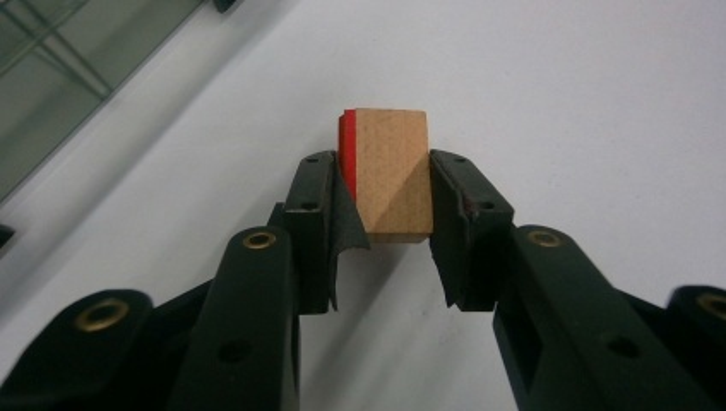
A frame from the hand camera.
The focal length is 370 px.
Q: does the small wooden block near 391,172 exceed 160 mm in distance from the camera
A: No.
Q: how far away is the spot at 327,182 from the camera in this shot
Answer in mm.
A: 98 mm.
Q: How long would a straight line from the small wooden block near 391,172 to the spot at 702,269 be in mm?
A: 246 mm.
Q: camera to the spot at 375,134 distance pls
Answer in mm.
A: 118 mm.
